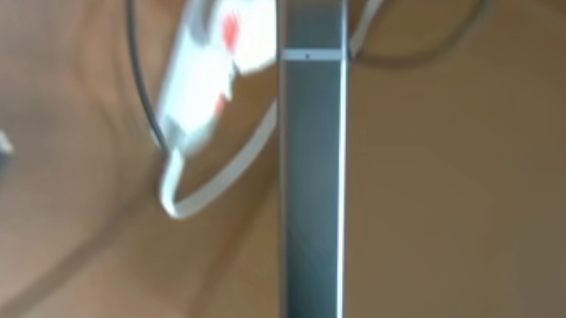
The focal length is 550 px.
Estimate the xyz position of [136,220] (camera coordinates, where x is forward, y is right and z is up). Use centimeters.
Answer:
(49.7, -13.0, -5.6)

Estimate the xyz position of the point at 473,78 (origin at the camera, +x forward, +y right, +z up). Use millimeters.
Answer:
(876, 307, 128)

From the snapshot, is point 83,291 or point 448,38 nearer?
point 83,291

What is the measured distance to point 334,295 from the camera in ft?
0.232

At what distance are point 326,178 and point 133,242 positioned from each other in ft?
1.570

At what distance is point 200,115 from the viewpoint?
42.3 cm

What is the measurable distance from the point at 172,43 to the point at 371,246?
24.46 inches

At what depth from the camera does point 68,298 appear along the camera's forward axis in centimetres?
46.3

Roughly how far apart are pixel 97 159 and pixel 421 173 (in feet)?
2.048

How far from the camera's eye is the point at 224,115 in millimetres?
541

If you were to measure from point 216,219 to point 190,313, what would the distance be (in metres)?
0.291

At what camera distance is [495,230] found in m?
0.869

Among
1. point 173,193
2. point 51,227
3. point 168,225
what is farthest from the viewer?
point 168,225

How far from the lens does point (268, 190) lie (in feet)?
2.996

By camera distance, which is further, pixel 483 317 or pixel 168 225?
pixel 483 317

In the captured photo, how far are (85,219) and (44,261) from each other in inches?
1.60

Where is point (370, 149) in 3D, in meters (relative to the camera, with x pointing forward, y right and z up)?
(0.911, 0.146, 0.014)

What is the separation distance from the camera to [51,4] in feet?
0.863

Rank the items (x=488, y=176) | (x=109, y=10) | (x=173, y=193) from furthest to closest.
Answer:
1. (x=488, y=176)
2. (x=173, y=193)
3. (x=109, y=10)

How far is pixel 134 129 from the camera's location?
15.70 inches

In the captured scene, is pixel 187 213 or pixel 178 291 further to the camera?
pixel 178 291

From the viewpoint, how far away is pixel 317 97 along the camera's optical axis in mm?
67

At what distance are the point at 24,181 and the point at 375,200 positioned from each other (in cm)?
66.5
